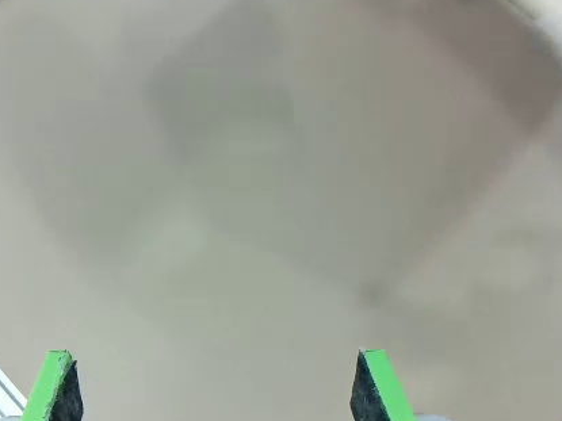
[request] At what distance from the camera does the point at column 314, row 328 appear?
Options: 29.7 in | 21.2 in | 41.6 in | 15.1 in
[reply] 15.1 in
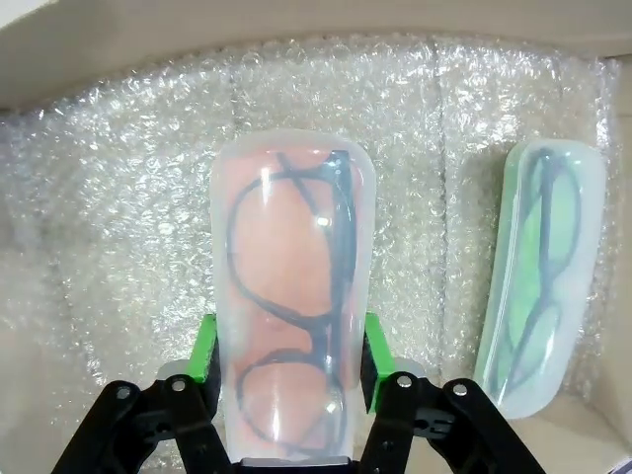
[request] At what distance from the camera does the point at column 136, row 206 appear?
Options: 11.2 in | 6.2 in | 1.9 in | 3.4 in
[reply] 6.2 in
